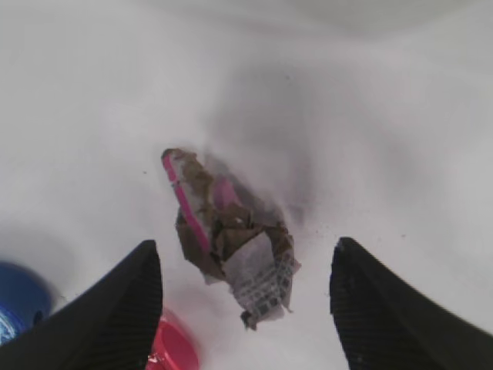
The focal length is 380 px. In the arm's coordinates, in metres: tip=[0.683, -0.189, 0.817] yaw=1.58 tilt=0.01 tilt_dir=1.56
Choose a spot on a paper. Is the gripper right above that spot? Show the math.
Paper: at (231, 240)
Spot straight below the gripper: (244, 249)
Gap right in the image ≈ -0.004 m
Gap up in the image ≈ 0.004 m
Image right, in the arm's axes = (cos(yaw), sin(yaw)) = (cos(1.58), sin(1.58)) = (-0.009, 1.000)
Image up, in the arm's axes = (-sin(yaw), cos(yaw)) = (-1.000, -0.009)
Move = gap right · image right + gap up · image up = -0.004 · (-0.009, 1.000) + 0.004 · (-1.000, -0.009) = (-0.004, -0.004) m
Target = tip + move = (0.683, -0.189) + (-0.004, -0.004) = (0.679, -0.193) m
Distance to move = √((-0.004)² + (-0.004)²) = 0.006 m
Lined up (within 0.02 m)? 0.006 < 0.02, so yes
